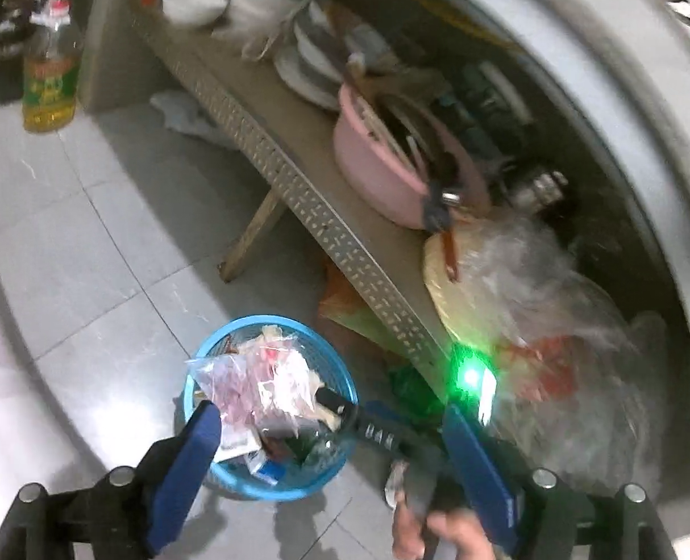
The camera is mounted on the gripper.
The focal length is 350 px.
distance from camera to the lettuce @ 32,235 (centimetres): Not found
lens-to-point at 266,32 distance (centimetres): 48.1
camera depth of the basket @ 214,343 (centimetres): 41.6
